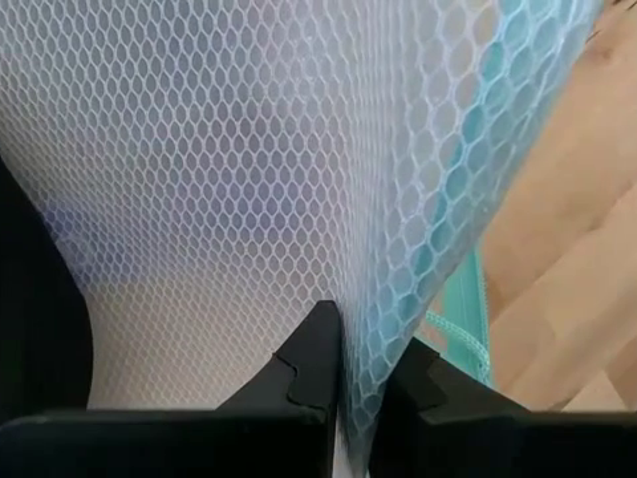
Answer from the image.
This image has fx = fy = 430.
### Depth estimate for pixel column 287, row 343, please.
7.7 cm

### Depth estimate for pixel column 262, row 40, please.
12.6 cm

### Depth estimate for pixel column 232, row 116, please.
13.1 cm

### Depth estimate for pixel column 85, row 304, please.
15.2 cm

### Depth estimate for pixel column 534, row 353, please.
24.8 cm

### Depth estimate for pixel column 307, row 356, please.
7.2 cm

